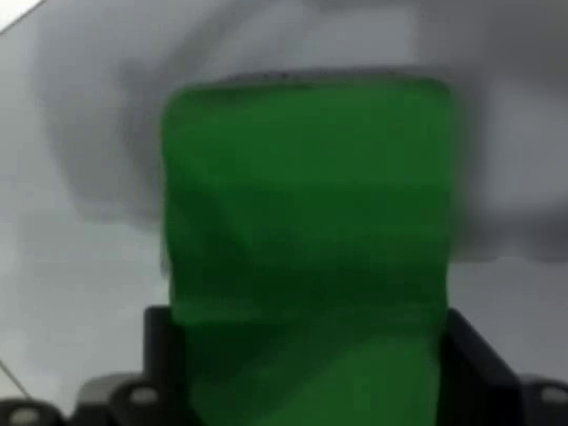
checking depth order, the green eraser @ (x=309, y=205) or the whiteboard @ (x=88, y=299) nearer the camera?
the green eraser
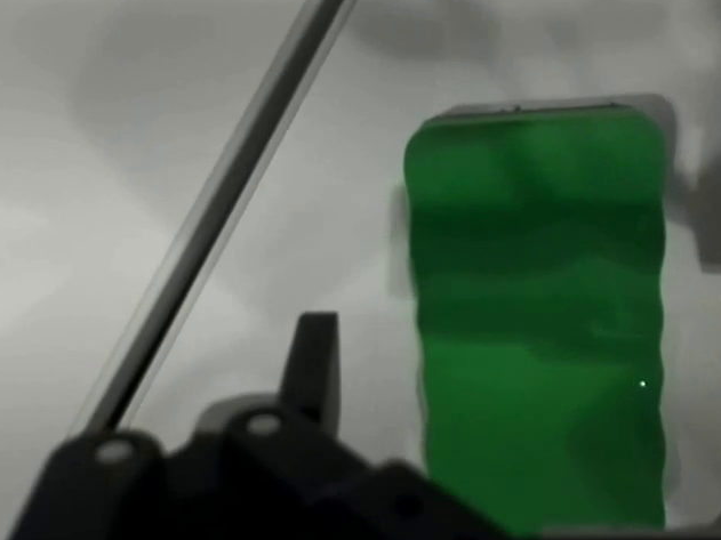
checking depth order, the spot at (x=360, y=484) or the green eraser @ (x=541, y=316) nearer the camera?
the spot at (x=360, y=484)
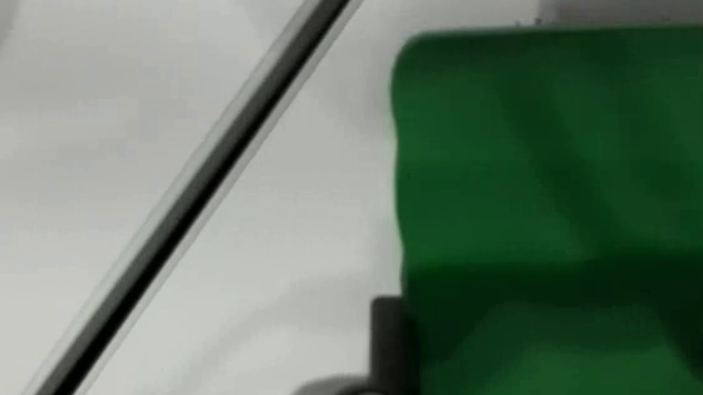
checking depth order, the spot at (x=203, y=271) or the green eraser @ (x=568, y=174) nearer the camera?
the green eraser @ (x=568, y=174)
